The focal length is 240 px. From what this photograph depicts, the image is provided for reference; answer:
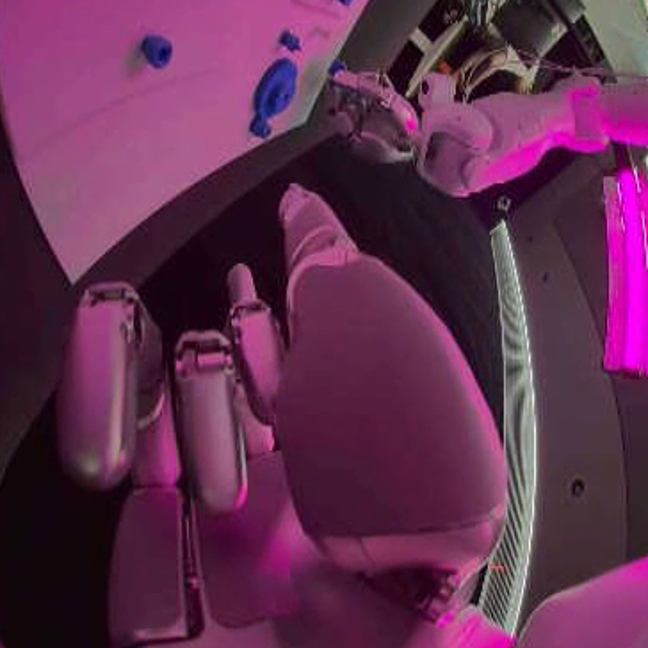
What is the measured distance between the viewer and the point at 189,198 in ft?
0.774

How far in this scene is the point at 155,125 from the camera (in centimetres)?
11.9

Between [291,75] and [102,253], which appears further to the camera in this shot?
[291,75]

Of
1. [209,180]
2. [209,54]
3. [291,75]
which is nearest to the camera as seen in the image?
[209,54]

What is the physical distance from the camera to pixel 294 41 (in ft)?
0.528

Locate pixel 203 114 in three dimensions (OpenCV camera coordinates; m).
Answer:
(-0.101, -0.141, 0.156)

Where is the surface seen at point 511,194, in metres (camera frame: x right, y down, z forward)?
(2.037, -1.073, 1.974)

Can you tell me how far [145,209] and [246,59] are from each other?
0.139 meters

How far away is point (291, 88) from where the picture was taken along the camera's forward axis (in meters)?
0.214

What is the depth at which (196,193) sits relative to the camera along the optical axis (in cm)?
24.2

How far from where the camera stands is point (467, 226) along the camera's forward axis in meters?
1.872

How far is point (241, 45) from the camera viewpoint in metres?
0.130

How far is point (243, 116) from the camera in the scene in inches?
8.13

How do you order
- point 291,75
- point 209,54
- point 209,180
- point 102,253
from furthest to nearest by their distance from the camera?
point 209,180, point 291,75, point 102,253, point 209,54

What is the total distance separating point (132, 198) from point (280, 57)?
181 millimetres

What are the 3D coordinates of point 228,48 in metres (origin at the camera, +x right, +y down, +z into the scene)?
(-0.070, -0.164, 0.123)

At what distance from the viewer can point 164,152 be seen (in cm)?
14.5

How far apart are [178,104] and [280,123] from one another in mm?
201

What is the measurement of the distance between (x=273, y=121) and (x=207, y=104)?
144mm

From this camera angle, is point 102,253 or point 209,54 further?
point 102,253

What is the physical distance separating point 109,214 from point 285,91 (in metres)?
0.201

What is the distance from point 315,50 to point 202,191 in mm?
201
